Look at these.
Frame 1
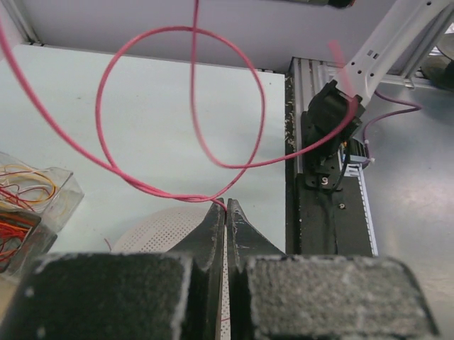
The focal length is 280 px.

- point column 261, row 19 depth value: 67.4 centimetres
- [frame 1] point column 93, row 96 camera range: 62.5 centimetres
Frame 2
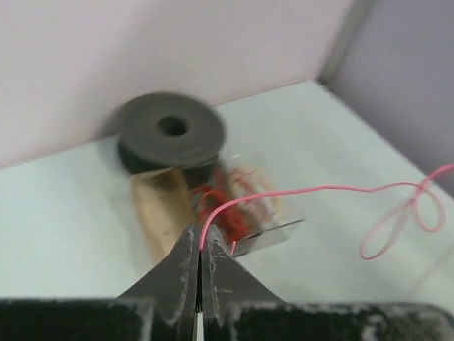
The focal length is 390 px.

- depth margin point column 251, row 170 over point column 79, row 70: 9.8 centimetres
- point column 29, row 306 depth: 3.3 centimetres
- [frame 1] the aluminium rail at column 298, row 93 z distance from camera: 67.0 centimetres
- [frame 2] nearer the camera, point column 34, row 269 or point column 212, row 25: point column 34, row 269
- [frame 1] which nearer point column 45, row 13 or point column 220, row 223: point column 220, row 223
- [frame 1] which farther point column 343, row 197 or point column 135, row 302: point column 343, row 197
